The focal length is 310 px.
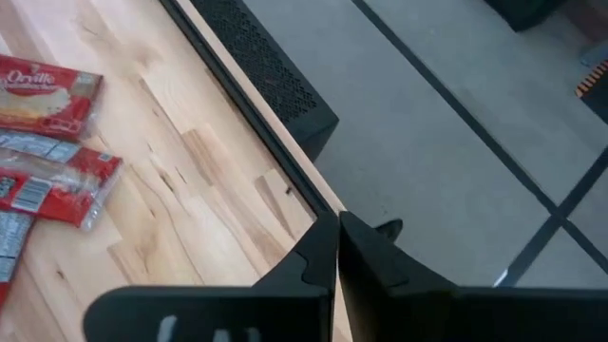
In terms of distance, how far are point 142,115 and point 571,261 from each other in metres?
2.013

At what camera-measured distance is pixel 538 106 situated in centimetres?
189.3

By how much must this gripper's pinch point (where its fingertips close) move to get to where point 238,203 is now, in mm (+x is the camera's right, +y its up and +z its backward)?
(-107, -25, -323)

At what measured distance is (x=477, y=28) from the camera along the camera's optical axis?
203.7cm

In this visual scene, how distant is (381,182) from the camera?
148.2 cm

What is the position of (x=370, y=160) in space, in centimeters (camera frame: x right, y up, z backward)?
(30.9, 6.2, -151.5)

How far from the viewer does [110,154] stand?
16.56 inches

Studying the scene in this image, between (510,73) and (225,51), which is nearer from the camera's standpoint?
(225,51)

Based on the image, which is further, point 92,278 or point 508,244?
point 508,244

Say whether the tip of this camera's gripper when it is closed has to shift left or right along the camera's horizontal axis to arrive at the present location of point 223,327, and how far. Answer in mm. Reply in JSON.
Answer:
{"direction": "left", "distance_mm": 20}

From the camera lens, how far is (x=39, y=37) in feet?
1.547

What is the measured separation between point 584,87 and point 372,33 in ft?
4.956

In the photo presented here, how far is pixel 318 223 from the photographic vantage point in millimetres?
93

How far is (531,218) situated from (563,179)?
383 mm

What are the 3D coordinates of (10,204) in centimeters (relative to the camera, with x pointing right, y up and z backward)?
(-34.9, -3.8, -35.6)

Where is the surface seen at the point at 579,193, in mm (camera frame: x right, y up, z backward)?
(1541, -118, -1717)

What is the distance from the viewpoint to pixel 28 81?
411mm

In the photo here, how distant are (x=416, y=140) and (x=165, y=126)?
1.407 meters

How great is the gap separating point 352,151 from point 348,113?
0.216m

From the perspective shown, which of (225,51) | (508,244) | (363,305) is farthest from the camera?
(508,244)

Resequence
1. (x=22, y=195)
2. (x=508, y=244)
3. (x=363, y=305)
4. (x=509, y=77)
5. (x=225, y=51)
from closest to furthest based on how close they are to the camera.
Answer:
(x=363, y=305) → (x=22, y=195) → (x=225, y=51) → (x=508, y=244) → (x=509, y=77)

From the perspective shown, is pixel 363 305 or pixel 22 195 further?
pixel 22 195

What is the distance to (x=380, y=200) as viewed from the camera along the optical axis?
1448 millimetres

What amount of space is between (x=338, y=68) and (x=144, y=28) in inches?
50.78

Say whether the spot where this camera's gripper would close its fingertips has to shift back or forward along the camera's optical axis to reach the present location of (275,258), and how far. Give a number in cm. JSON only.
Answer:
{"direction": "forward", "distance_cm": 30.7}

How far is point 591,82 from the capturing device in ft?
6.770

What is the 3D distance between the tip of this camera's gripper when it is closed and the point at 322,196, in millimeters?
340
